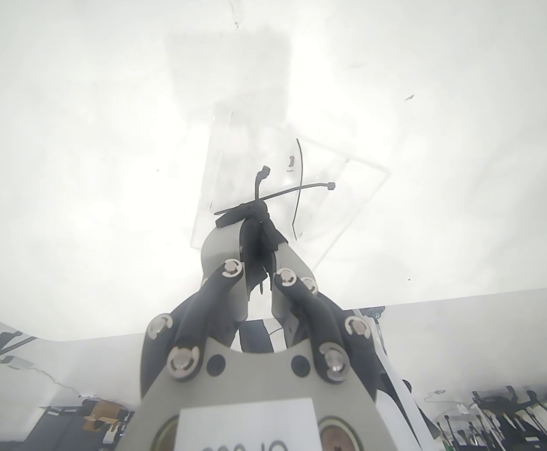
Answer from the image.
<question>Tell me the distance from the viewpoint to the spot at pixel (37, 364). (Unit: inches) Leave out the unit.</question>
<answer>80.8</answer>
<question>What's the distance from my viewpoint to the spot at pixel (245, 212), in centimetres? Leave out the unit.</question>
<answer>12.6</answer>
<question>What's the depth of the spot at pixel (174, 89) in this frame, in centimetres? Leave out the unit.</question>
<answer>11.4</answer>
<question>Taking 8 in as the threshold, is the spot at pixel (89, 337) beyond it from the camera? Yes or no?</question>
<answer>yes</answer>
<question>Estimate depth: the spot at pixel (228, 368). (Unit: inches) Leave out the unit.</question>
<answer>2.3</answer>
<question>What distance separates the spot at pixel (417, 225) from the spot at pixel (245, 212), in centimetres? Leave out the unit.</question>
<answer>15.4</answer>
